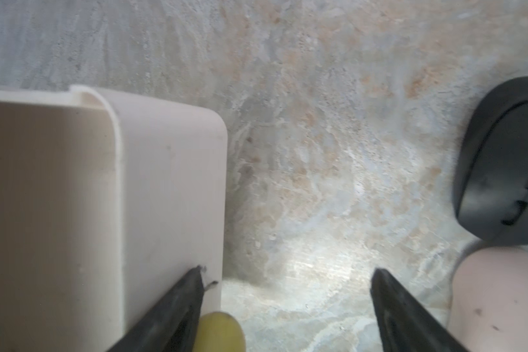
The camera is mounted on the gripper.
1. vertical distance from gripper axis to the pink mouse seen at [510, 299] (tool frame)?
Down 3.4 cm
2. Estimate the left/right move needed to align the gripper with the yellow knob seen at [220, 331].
Left 3.0 cm
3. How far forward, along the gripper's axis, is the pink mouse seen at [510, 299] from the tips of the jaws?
About 1.5 cm
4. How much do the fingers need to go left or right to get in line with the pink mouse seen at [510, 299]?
Right 12.2 cm
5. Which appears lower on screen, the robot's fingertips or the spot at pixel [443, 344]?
The spot at pixel [443, 344]
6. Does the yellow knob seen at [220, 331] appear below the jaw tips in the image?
Yes
